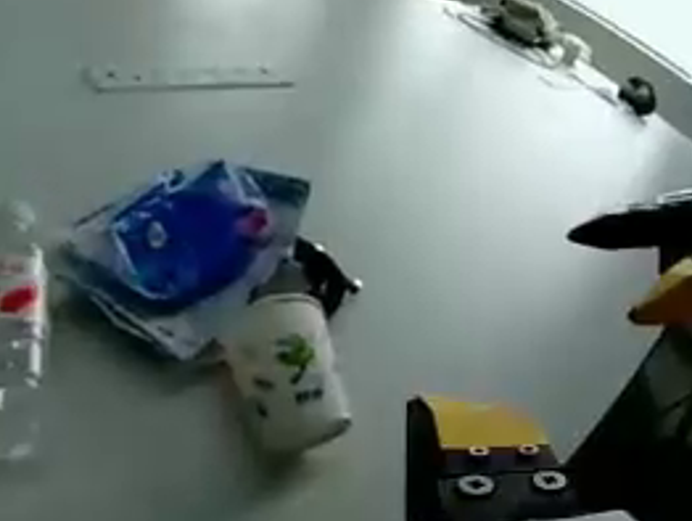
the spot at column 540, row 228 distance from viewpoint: 679mm
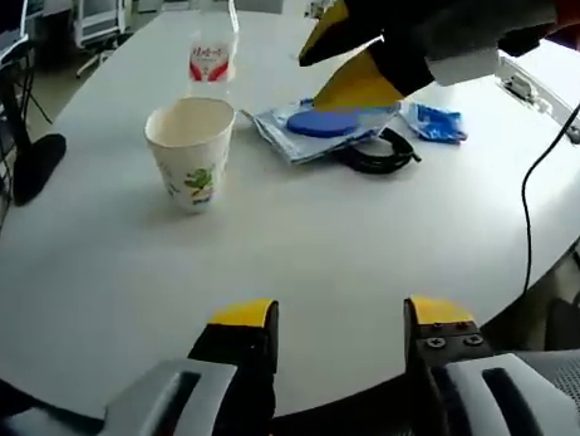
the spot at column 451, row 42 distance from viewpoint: 73mm
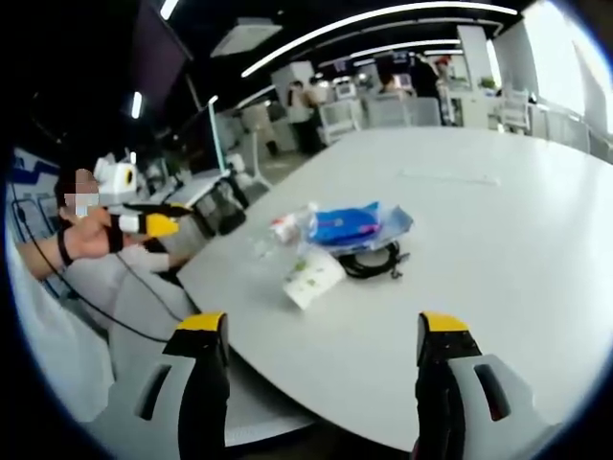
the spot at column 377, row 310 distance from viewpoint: 252mm
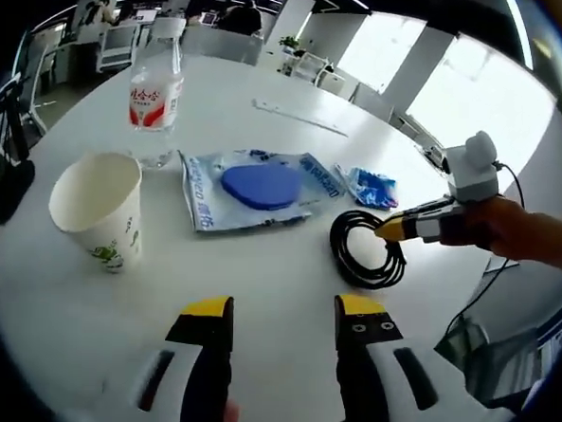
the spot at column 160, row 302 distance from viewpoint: 127mm
